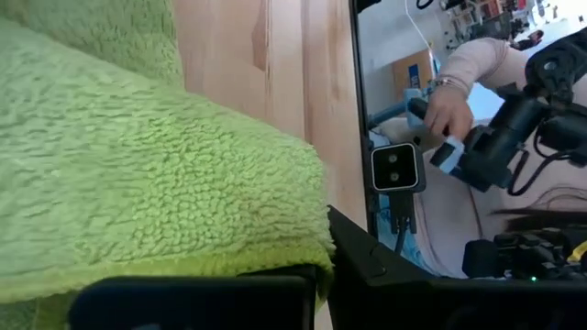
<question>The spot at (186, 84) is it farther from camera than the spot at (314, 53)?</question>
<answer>no</answer>
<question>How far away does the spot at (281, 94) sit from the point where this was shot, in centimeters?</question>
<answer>roughly 23.3 centimeters</answer>
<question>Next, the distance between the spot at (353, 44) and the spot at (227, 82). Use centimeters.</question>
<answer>roughly 22.1 centimeters</answer>
